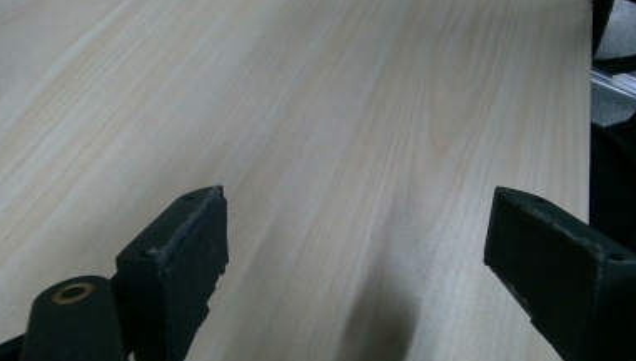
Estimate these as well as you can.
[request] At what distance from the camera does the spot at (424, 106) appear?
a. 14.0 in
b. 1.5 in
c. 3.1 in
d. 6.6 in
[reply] d. 6.6 in
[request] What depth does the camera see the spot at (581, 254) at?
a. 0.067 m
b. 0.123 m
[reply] a. 0.067 m
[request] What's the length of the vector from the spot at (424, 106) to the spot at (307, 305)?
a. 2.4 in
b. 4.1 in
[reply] b. 4.1 in
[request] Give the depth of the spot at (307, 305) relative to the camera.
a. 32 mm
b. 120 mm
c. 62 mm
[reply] b. 120 mm
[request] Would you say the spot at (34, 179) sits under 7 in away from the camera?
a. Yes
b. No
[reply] a. Yes
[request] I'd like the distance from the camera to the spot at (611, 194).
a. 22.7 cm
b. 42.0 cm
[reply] a. 22.7 cm
